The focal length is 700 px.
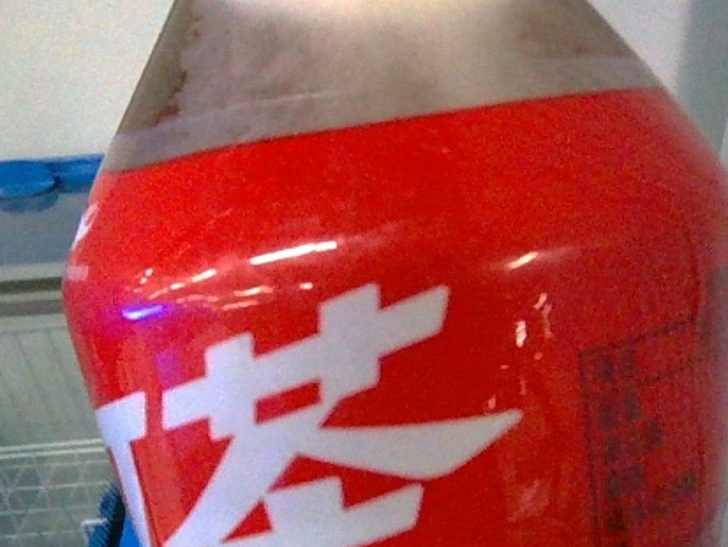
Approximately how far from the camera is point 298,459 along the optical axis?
55 millimetres

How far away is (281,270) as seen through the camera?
5.4 cm

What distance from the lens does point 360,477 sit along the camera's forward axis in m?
0.06

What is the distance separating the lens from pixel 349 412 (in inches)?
2.14

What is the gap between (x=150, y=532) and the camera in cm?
6.2

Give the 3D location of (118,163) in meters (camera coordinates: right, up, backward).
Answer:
(-0.024, 0.011, -0.068)

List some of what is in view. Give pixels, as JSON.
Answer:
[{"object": "drink", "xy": [408, 404]}]

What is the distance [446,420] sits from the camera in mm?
54

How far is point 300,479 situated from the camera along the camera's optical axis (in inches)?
2.17

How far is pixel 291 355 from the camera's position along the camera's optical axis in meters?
0.05

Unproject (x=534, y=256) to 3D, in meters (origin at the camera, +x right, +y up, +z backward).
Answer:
(0.013, 0.001, -0.055)

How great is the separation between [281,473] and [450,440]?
1.4 cm
